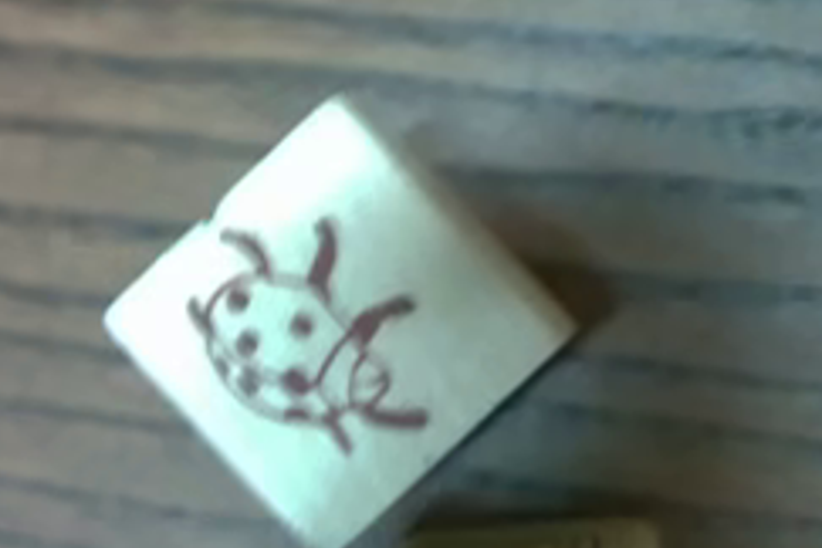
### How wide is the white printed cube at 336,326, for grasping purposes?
0.031 metres

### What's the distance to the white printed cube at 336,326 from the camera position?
0.097 metres

